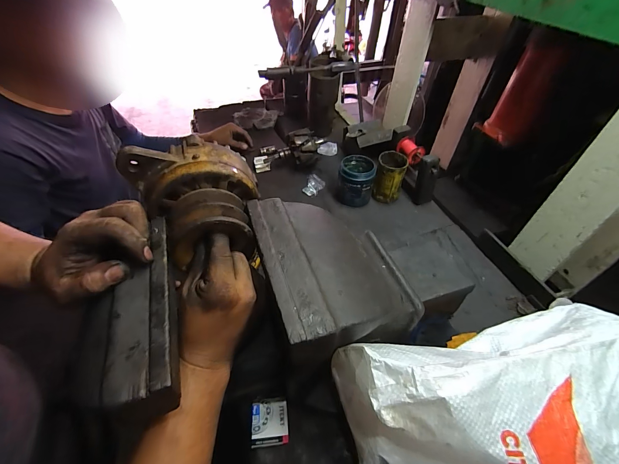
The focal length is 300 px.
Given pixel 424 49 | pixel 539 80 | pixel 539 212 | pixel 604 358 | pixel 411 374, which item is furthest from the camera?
pixel 424 49

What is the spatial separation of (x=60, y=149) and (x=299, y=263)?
691 mm

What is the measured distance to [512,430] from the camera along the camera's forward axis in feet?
0.86

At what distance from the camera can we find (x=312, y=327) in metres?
0.26

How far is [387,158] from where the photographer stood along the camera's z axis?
2.584 ft

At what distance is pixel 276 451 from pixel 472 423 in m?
0.28

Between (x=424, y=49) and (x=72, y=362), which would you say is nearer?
(x=72, y=362)

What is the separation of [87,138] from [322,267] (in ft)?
2.44

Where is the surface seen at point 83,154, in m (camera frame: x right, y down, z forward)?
(-0.545, -0.186, 0.714)

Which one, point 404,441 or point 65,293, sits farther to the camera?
point 404,441

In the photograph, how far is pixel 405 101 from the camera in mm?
1046

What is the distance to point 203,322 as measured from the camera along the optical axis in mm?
293

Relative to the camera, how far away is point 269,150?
0.96 m

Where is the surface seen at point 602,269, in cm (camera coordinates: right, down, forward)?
(81.4, 10.5, 82.5)

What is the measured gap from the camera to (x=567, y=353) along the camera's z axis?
0.29 meters

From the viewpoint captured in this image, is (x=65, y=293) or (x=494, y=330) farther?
(x=494, y=330)

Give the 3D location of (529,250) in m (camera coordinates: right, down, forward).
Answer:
(0.530, 0.045, 0.715)

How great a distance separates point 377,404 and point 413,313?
0.446 ft

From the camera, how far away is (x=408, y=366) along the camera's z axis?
27.6 cm

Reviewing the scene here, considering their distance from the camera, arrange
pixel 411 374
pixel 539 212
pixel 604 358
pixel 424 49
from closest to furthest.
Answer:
pixel 411 374 → pixel 604 358 → pixel 539 212 → pixel 424 49

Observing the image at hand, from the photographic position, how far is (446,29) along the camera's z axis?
41.63 inches

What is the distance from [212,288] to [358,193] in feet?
1.77
